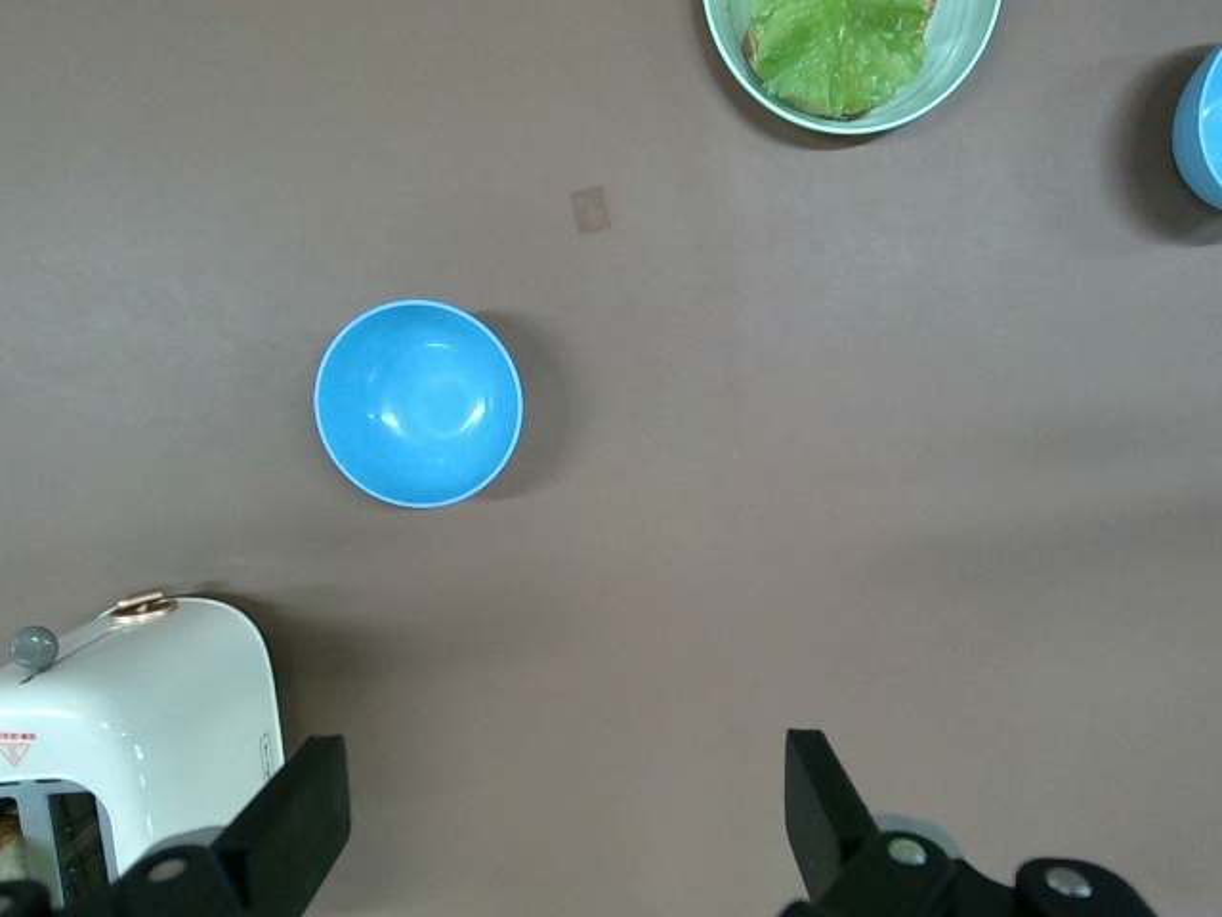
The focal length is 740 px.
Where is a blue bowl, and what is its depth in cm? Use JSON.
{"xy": [417, 390], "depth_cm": 52.4}
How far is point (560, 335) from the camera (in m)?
0.528
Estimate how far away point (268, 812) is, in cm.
11.8
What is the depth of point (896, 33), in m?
0.468
